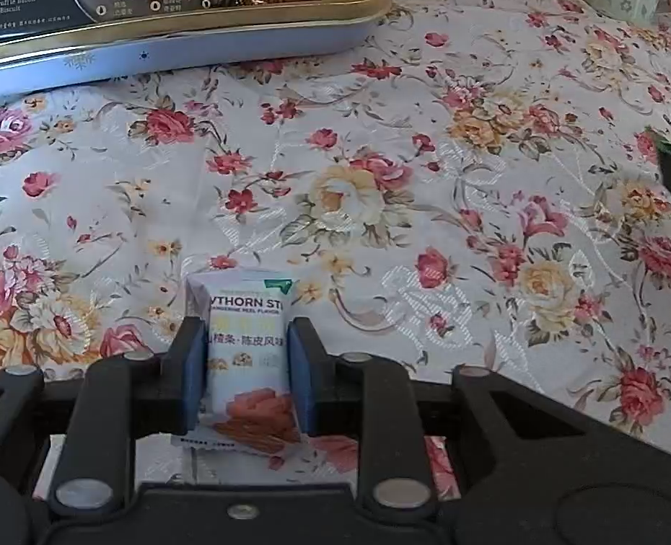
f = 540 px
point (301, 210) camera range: 20 cm.
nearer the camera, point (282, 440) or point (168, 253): Point (282, 440).
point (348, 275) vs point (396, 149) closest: Point (348, 275).
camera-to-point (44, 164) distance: 19 cm.
